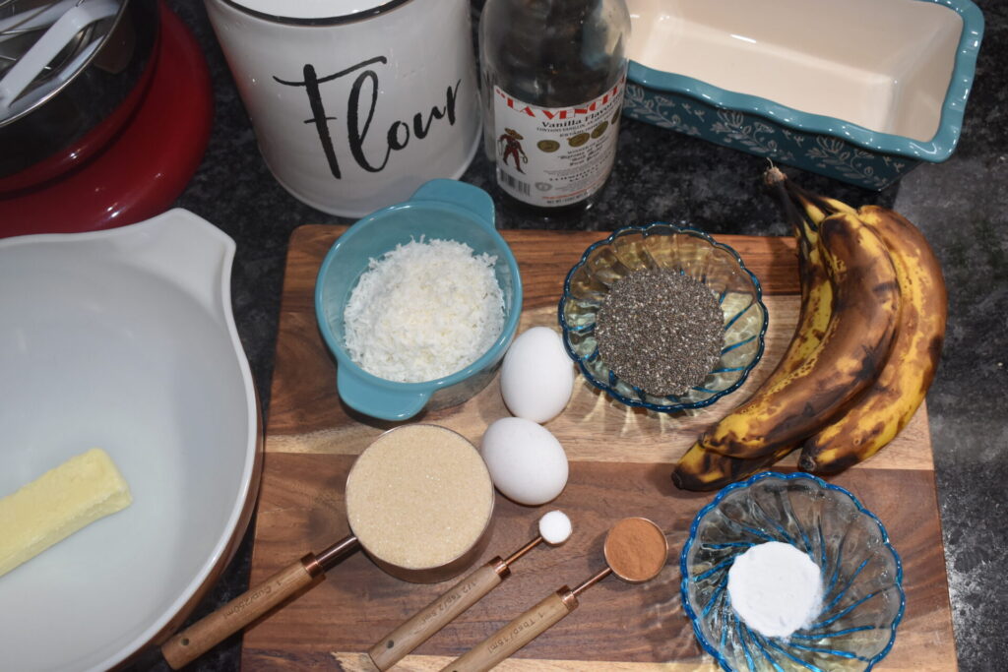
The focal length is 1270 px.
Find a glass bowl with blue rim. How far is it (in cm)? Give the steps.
Location: (678, 260)
Edge pixels: (563, 286), (765, 329)
Apparent size = √((765 − 563)² + (329 − 286)²) = 207 px
True size ≈ 12.7 cm
Depth = focal length × true size / apparent size = 1270 × 12.7 / 207 = 77.9 cm
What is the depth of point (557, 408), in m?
0.74
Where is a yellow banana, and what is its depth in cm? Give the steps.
Location: (902, 357)
Edge pixels: (857, 461), (926, 240)
Apparent size = √((926 − 857)² + (461 − 240)²) = 232 px
True size ≈ 13.1 cm
Depth = focal length × true size / apparent size = 1270 × 13.1 / 232 = 71.7 cm
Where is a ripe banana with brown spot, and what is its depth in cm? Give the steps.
Location: (796, 352)
Edge pixels: (718, 489), (817, 222)
Apparent size = √((817 − 718)² + (489 − 222)²) = 285 px
True size ≈ 16.7 cm
Depth = focal length × true size / apparent size = 1270 × 16.7 / 285 = 74.4 cm
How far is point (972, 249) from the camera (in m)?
0.83
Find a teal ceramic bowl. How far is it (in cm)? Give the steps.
Location: (381, 238)
Edge pixels: (375, 417), (452, 181)
Apparent size = √((452 − 375)² + (417 − 181)²) = 248 px
True size ≈ 14.8 cm
Depth = focal length × true size / apparent size = 1270 × 14.8 / 248 = 75.8 cm
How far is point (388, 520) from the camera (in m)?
0.70
